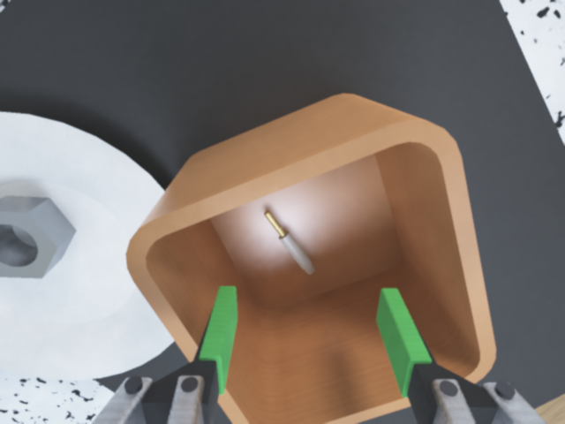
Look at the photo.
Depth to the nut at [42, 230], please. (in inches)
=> The nut at [42, 230] sits about 6.8 inches away.
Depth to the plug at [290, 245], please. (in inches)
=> The plug at [290, 245] sits about 7.9 inches away.
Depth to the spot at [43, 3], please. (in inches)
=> The spot at [43, 3] sits about 6.1 inches away.
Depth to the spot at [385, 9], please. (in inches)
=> The spot at [385, 9] sits about 6.5 inches away.
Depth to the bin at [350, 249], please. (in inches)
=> The bin at [350, 249] sits about 8.4 inches away.
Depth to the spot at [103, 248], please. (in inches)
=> The spot at [103, 248] sits about 7.9 inches away.
